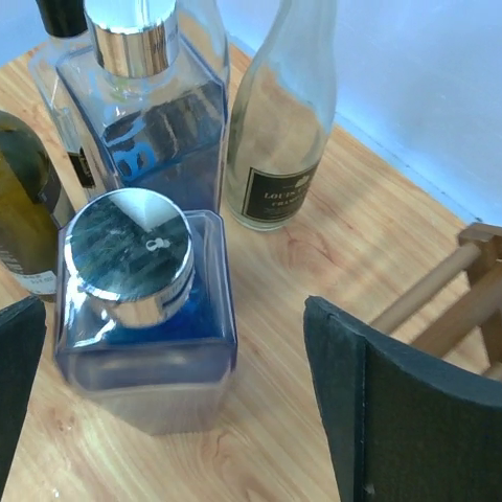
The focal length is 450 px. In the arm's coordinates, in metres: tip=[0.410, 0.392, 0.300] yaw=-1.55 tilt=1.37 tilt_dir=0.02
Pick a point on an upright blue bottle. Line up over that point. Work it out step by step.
Upright blue bottle: pixel (129, 251)
Where the gripper would land: (173, 307)
Offset right in the picture ≈ -0.012 m
Offset up in the picture ≈ 0.005 m
Picture right, in the arm's axes = (cos(yaw), sin(yaw)) = (cos(-1.55), sin(-1.55)) = (0.021, -1.000)
Picture up, in the arm's axes = (-sin(yaw), cos(yaw)) = (1.000, 0.021)
Move = offset right × picture right + offset up × picture up = -0.012 × (0.021, -1.000) + 0.005 × (1.000, 0.021) = (0.005, 0.012) m
New position = tip + move = (0.410, 0.392) + (0.005, 0.012) = (0.415, 0.404) m
Length of the move = √(0.005² + 0.012²) = 0.013 m
Lined up before the move (within 0.02 m)? 0.013 < 0.02, so yes
